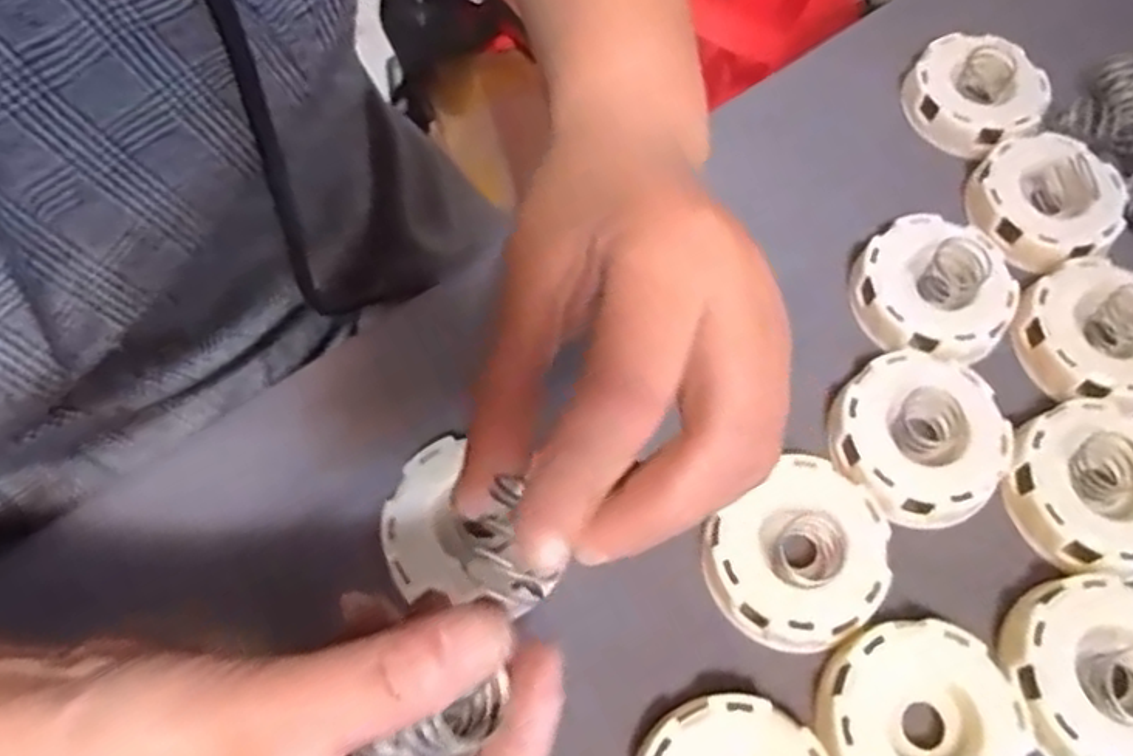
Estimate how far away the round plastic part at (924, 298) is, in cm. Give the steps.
Edges: (850, 289), (1020, 289)
Actual size ≈ 7.2 cm
Size in pixels = 1020 - 850 = 170 px
Focal length ≈ 880 px
Depth = focal length * actual size / size in pixels = 880 * 7.2 / 170 = 37.3 cm
